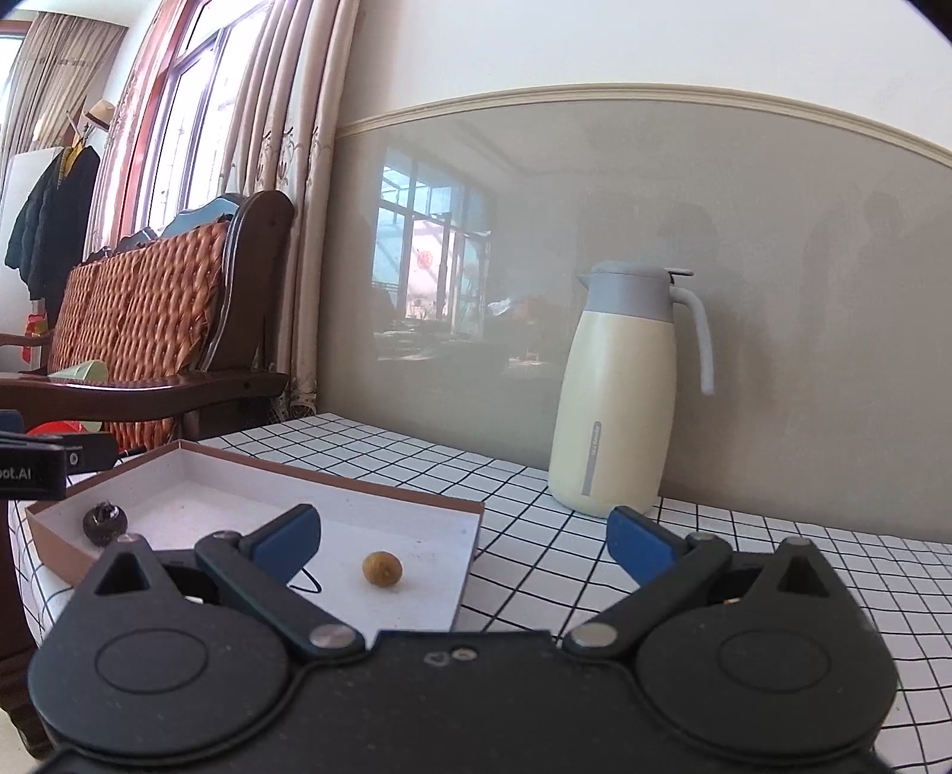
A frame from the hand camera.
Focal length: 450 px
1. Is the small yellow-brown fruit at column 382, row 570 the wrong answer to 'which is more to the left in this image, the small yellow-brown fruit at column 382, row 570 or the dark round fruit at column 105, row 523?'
yes
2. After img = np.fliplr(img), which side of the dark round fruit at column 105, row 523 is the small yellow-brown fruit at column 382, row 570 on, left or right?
left
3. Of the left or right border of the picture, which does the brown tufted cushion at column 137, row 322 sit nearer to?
left
